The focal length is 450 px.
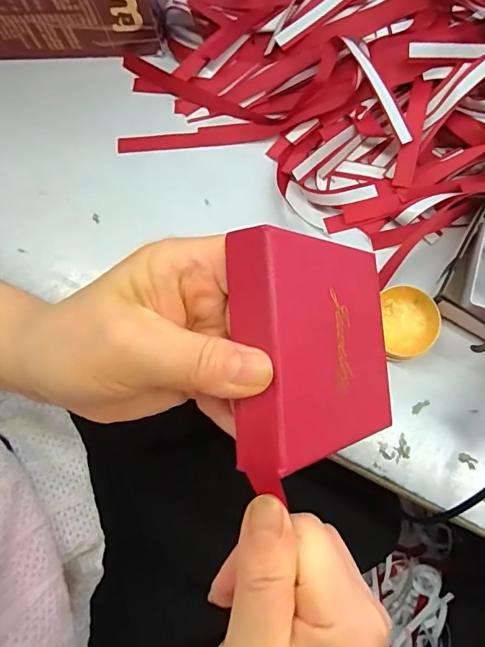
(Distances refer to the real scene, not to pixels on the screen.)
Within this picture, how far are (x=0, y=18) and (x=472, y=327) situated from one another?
46.6cm

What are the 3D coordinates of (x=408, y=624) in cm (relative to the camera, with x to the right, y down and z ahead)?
(26.7, 46.6, 71.3)

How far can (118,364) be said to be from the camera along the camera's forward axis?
16.0 cm

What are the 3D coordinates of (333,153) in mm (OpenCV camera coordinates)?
(80, -147, 371)

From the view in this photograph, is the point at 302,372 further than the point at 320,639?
Yes

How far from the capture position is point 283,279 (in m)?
0.171

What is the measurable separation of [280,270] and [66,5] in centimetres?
36.1

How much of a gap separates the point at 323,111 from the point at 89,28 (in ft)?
0.720

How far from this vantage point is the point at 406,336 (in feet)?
1.069

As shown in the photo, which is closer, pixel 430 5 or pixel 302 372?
pixel 302 372

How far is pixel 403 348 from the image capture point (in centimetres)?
32.1

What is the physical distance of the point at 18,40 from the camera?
1.391 feet

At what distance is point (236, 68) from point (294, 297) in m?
0.327

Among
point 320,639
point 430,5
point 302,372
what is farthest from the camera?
point 430,5

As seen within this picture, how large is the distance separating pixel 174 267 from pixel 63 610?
23.3cm

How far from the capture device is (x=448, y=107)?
34.4 cm

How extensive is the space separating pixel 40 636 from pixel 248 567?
0.563 feet

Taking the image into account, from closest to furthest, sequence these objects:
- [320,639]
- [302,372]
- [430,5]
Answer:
[320,639]
[302,372]
[430,5]

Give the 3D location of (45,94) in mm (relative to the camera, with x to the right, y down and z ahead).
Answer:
(-181, -220, 448)

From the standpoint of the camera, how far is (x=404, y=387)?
329 mm

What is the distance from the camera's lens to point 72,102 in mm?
445

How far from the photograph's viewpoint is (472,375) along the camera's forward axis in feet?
1.062

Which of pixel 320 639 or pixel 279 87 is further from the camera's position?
pixel 279 87
